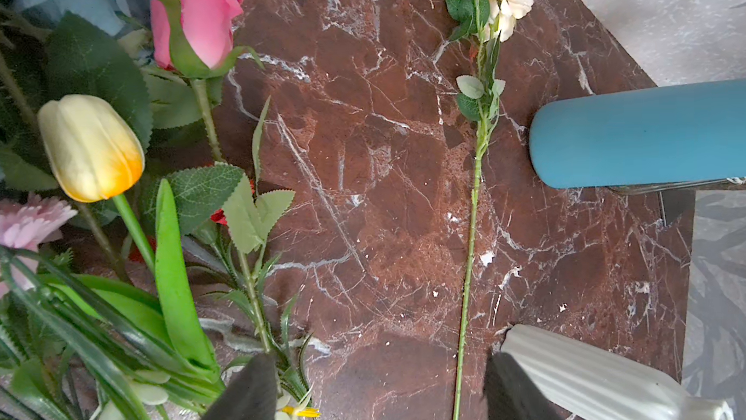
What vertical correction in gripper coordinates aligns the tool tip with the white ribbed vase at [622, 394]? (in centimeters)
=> 20.5 centimeters down.
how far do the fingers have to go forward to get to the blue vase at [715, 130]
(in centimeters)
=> About 21.5 centimeters.
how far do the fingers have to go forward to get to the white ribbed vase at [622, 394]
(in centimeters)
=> About 12.6 centimeters.
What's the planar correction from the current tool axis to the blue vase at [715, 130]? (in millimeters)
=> 275 millimeters to the right, 20 millimeters down.
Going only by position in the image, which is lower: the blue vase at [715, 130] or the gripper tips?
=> The gripper tips.
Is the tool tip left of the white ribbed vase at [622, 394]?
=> Yes.
